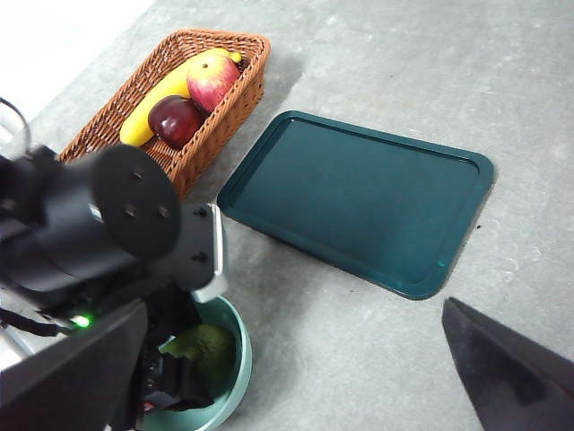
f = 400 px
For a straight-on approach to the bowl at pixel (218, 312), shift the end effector 6.7 cm left and 13.5 cm down.
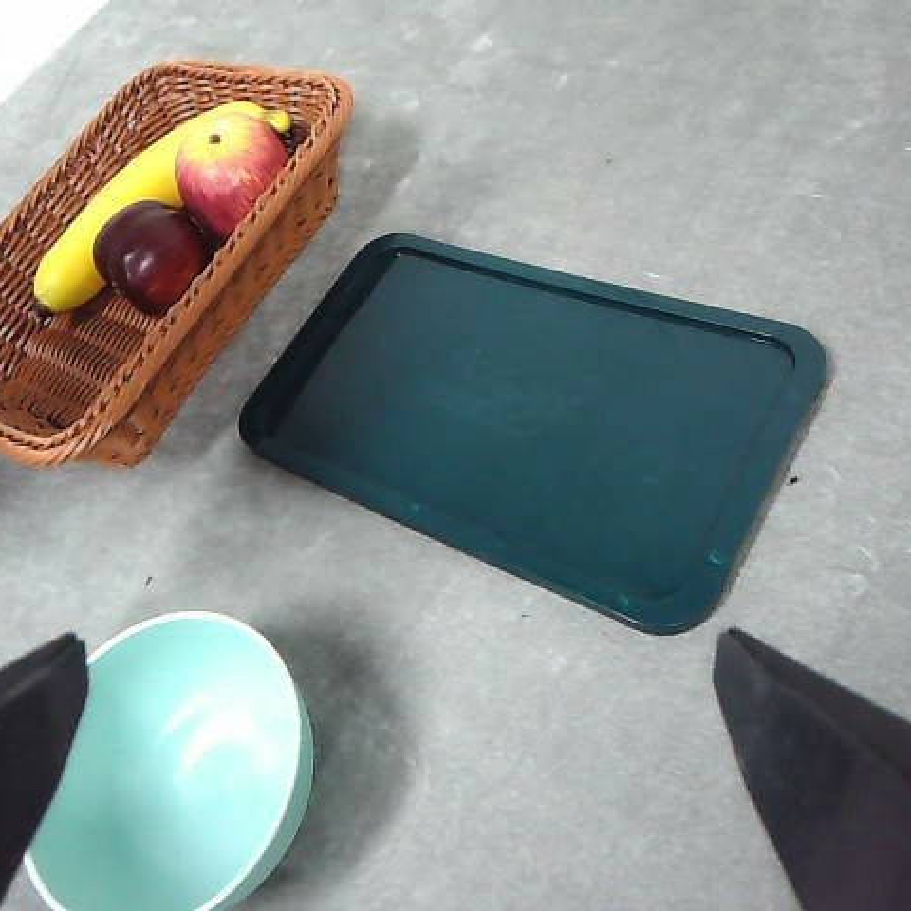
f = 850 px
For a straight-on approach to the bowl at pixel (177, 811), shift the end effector 9.5 cm left and 20.2 cm down.
